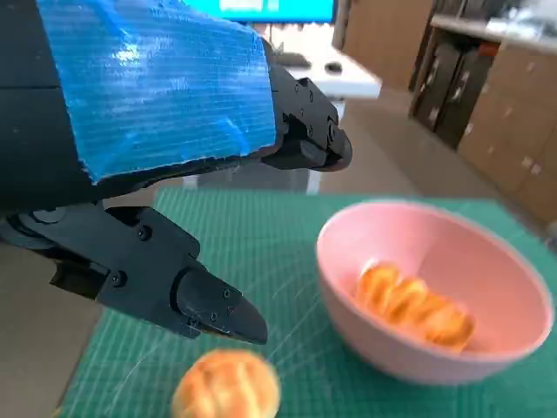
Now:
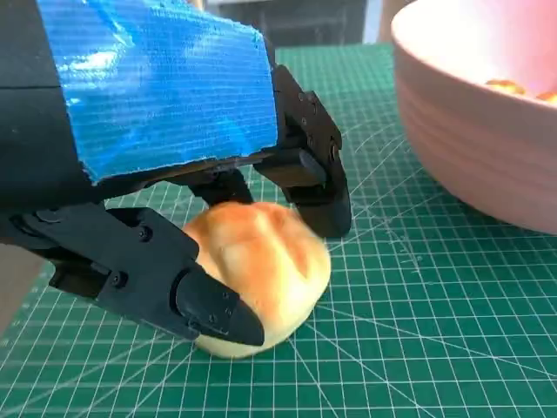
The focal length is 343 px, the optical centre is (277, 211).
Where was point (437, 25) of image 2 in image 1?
[346, 231]
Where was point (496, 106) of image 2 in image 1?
[361, 320]
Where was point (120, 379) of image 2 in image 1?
out of view
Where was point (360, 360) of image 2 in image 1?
out of view
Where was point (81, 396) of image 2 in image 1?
out of view
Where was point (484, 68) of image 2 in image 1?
[377, 252]
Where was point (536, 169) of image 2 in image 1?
[383, 351]
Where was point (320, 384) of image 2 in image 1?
out of view
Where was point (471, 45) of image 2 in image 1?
[368, 239]
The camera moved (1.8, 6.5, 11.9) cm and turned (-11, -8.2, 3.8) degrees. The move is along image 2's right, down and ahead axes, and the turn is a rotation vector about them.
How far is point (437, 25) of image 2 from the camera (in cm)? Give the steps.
Same point in image 1: (346, 231)
Lens distortion: small
Without the rotation = (346, 231) rotated by (11, 8.2, -3.8) degrees = (399, 158)
Disparity in y = 158 − 25 = 133 px
Pixels from centre = 158 − 211 = -53 px
Depth = (focal length × move down − pixels from centre × move ahead) ÷ disparity = (343 × 6.5 − (-53) × 11.9) ÷ 133 = (2229.5 − (-630.7)) ÷ 133 = 2860.2 ÷ 133 = 21.5 cm
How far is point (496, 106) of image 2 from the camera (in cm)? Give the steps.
Same point in image 1: (361, 320)
Lens distortion: small
Without the rotation = (361, 320) rotated by (11, 8.2, -3.8) degrees = (416, 247)
Disparity in y = 247 − 106 = 141 px
Pixels from centre = 247 − 211 = 36 px
Depth = (focal length × move down − pixels from centre × move ahead) ÷ disparity = (343 × 6.5 − 36 × 11.9) ÷ 141 = (2229.5 − 428.4) ÷ 141 = 1801.1 ÷ 141 = 12.8 cm
